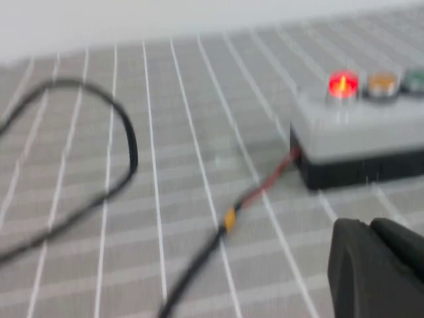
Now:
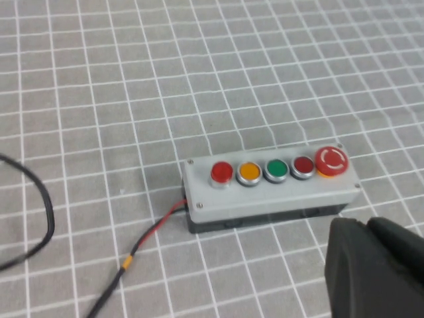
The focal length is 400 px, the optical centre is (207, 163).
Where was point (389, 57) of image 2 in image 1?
out of view
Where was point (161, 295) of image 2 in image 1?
[279, 259]
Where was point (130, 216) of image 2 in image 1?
[228, 181]
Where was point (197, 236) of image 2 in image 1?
[320, 192]
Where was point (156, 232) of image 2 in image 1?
[264, 192]
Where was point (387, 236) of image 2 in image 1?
on the gripper
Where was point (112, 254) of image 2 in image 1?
[208, 218]
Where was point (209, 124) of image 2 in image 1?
hidden
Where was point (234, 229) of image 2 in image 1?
[373, 184]
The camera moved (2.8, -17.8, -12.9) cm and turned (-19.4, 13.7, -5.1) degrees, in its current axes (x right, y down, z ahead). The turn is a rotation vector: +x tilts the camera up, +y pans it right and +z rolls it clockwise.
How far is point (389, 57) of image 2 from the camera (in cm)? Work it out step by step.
Match in image 1: out of view, so can't triangulate
Estimated depth ≈ 70.9 cm
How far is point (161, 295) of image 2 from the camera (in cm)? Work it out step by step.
Match in image 1: (279, 259)
Lens distortion: small
Corrected for the turn = (279, 259) rotated by (19.4, -13.7, 5.1) degrees = (179, 122)
Shift in y = 122 − 295 = -173 px
Pixels from centre = 122 − 163 = -41 px
Depth = (focal length × move down − pixels from centre × move ahead) ÷ shift = (400 × (-17.8) − (-41) × (-12.9)) ÷ (-173) = (-7120 − 528.9) ÷ (-173) = -7648.9 ÷ (-173) = 44.2 cm
